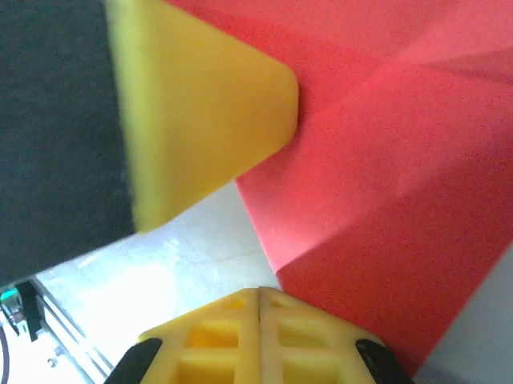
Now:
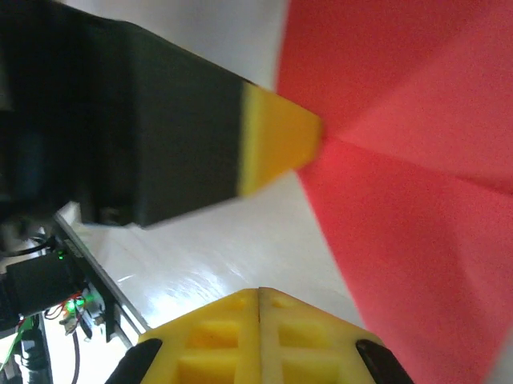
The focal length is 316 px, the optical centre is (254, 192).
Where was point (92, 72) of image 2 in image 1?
out of view
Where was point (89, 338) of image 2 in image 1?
[18, 336]
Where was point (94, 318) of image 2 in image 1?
[13, 314]
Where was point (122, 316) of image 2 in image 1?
[46, 310]
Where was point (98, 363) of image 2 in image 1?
[32, 364]
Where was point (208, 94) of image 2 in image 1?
out of view
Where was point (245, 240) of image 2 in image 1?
hidden
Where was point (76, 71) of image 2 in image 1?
out of view
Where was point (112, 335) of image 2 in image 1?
[38, 332]
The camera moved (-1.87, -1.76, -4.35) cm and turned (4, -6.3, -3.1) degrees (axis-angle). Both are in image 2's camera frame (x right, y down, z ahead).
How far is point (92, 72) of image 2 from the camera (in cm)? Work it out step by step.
Match in image 1: out of view, so can't triangulate
Estimated depth ≈ 8.6 cm
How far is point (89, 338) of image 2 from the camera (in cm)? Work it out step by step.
Match in image 1: (18, 336)
Lens distortion: small
Corrected for the turn = (18, 336) rotated by (-4, 6.3, 3.1) degrees = (54, 340)
Disparity in x = 54 - 89 = -35 px
Pixels from centre = 54 - 254 = -200 px
Depth = (focal length * move right - pixels from centre * move ahead) / disparity = (316 * (-1.87) - (-200) * (-4.35)) / (-35) = (-590.92 - 870) / (-35) = -1460.92 / (-35) = 41.7 cm
